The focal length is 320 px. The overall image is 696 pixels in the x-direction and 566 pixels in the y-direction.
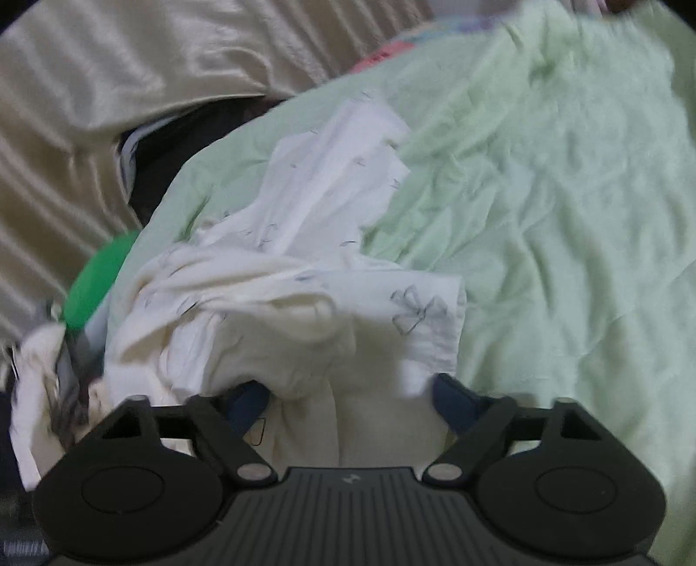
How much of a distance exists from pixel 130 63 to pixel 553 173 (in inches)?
30.29

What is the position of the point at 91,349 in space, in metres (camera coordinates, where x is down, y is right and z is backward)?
(0.069, -0.364, -0.345)

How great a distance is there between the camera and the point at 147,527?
0.04 metres

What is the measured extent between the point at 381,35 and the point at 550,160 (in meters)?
1.13

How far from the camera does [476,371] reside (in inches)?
5.74

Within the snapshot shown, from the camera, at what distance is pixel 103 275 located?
361 millimetres

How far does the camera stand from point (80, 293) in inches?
14.54

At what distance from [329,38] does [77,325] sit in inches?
41.57

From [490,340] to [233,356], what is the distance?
0.392 feet

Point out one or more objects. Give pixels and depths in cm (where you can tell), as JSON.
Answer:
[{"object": "beige curtain", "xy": [108, 86]}, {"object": "green pillow", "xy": [94, 283], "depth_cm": 36.4}, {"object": "pale green quilt", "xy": [543, 217], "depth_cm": 17.4}]

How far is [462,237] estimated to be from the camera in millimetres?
193

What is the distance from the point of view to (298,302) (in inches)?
5.00

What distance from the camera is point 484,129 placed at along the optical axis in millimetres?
229

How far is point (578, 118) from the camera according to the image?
0.20 m

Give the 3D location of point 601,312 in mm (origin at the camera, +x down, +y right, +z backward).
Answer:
(7, 130, -131)

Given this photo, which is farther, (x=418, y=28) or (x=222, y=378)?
(x=418, y=28)

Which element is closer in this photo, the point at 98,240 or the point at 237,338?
the point at 237,338

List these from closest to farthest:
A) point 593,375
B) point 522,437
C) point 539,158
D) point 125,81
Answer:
point 522,437 < point 593,375 < point 539,158 < point 125,81
